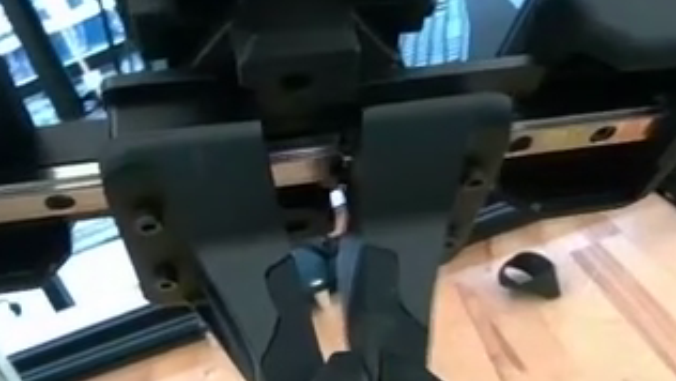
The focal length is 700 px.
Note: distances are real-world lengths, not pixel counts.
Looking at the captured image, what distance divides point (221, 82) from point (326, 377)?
0.225ft

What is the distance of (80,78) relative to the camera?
108.1cm

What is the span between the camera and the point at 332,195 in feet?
0.53

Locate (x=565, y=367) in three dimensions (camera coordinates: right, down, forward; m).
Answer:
(0.149, 0.116, 0.451)

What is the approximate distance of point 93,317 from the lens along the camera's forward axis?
710mm

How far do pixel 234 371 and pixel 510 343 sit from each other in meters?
0.23

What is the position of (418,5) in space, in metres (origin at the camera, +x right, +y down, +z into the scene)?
(0.016, -0.037, 0.147)

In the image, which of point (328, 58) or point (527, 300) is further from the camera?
point (527, 300)

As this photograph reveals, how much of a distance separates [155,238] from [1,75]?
42 mm

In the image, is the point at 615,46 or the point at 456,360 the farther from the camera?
the point at 456,360

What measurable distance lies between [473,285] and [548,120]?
0.43 meters

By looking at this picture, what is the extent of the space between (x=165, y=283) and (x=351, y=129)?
0.05 metres

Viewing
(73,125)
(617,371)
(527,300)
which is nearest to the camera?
(73,125)

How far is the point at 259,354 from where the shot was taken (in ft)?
0.38

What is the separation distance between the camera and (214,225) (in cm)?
12.5

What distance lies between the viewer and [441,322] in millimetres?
540

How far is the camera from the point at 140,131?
5.08 inches

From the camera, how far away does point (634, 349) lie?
0.45 metres

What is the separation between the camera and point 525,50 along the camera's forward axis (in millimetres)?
162

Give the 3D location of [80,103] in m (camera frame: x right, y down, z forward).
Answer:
(-0.405, -0.135, 1.082)

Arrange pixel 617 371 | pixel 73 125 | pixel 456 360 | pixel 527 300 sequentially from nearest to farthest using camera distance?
pixel 73 125 → pixel 617 371 → pixel 456 360 → pixel 527 300

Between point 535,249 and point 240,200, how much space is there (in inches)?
19.73
